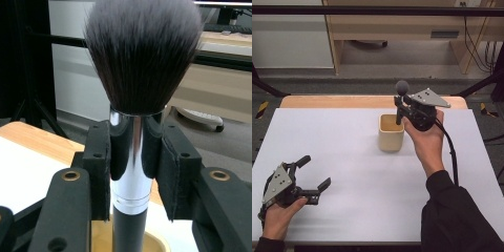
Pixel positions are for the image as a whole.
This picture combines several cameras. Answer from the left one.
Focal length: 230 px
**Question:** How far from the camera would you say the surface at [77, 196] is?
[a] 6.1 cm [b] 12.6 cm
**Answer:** a

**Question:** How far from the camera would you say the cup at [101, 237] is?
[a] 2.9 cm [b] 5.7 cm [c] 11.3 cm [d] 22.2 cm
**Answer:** d

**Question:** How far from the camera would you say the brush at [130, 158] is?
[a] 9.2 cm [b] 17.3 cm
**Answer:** a

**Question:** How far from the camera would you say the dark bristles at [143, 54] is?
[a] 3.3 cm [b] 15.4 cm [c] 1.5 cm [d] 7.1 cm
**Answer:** d

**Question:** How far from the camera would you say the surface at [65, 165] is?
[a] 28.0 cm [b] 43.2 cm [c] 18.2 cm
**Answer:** b

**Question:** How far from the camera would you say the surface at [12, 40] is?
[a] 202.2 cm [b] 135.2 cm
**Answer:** b

